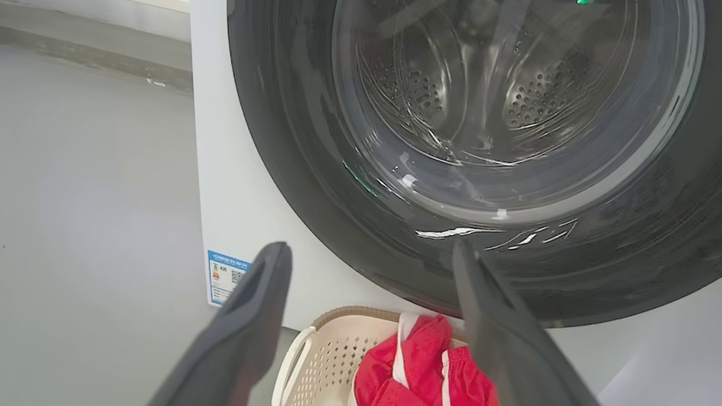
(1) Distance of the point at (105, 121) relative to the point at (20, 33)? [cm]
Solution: 49.1 centimetres
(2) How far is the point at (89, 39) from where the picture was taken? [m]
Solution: 1.234 metres
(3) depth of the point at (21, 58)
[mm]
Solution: 1254 millimetres
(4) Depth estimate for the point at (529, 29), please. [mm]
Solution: 396 millimetres
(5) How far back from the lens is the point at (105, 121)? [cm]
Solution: 111.3 centimetres
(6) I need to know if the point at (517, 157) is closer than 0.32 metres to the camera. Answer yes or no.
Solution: No
